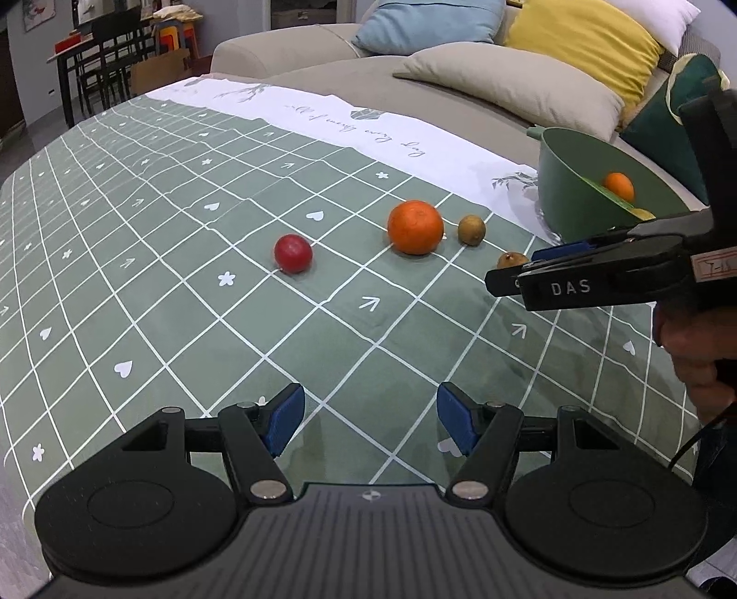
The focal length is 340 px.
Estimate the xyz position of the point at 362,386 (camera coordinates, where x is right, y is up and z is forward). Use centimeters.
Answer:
(-0.5, -4.4, 19.0)

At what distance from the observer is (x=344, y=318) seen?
218mm

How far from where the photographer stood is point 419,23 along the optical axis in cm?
75.2

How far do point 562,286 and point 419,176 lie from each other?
9.63 inches

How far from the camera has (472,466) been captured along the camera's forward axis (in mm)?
69

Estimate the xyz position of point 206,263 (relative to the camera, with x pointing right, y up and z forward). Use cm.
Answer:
(-12.7, 3.5, 24.2)

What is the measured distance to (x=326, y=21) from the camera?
2.556m

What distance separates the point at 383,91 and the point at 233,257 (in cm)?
47.3

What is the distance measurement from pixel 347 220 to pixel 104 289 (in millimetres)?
218

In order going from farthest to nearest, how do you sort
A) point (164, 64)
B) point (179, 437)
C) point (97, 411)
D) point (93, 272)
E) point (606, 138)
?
point (164, 64) → point (606, 138) → point (93, 272) → point (97, 411) → point (179, 437)

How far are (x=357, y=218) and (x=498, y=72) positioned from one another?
45.7 centimetres

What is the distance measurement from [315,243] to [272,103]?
385mm

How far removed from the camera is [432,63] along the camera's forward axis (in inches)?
20.98

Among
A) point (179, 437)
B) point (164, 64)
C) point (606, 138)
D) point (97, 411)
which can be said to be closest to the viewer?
point (179, 437)

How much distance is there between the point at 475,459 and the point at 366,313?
15.7 centimetres

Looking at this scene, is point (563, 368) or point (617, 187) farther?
point (617, 187)

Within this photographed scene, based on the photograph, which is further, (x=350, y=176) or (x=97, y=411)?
(x=350, y=176)

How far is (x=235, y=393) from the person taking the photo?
18.1 cm

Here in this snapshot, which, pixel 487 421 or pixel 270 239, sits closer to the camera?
pixel 487 421

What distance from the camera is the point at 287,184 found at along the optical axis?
0.313 metres

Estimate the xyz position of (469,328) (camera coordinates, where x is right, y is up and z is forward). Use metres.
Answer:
(0.065, -0.013, 0.220)

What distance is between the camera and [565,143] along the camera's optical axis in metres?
0.310

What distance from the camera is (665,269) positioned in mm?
96
